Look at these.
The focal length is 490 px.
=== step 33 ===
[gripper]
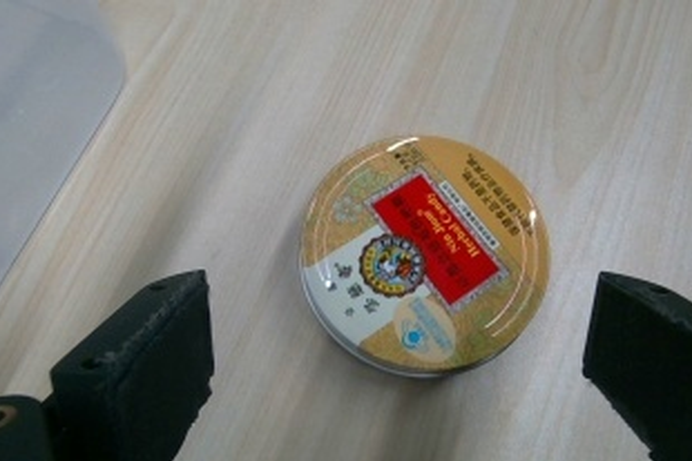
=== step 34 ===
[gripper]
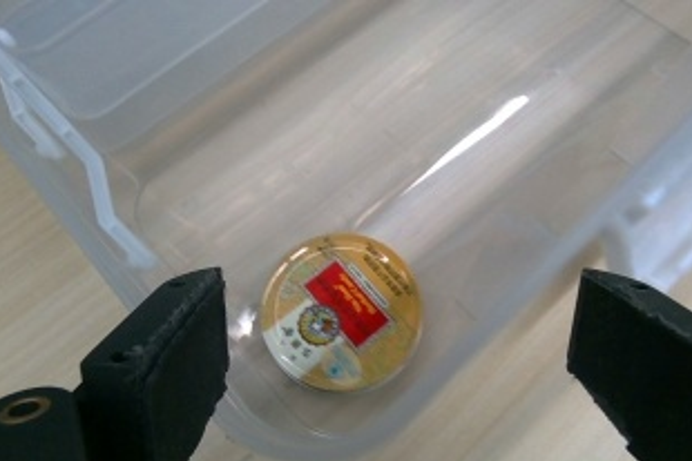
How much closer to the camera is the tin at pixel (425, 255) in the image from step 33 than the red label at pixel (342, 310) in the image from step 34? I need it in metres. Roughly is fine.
0.07
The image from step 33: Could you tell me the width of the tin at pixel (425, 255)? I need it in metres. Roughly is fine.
0.07
